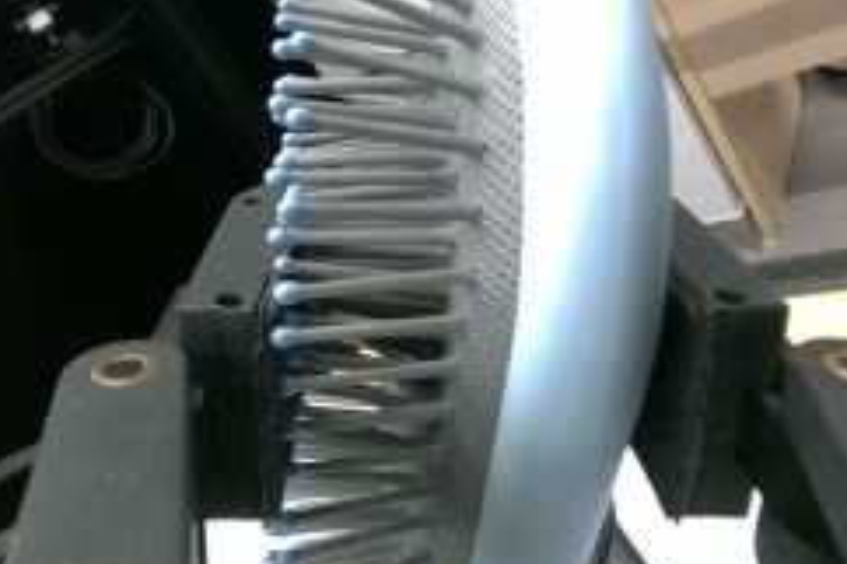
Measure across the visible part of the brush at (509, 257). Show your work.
True size ≈ 4.1 cm
Endpoints: (274, 257), (666, 257)
Size in pixels = 666 − 274 = 392 px
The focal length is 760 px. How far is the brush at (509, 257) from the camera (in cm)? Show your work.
Depth = focal length × true size ÷ size in pixels = 760 × 4.1 ÷ 392 = 7.9 cm
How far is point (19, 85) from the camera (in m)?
1.345
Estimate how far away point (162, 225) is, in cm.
153.3
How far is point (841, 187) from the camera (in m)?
1.508
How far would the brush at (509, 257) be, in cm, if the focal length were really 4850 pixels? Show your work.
Depth = focal length × true size ÷ size in pixels = 4850 × 4.1 ÷ 392 = 50.7 cm
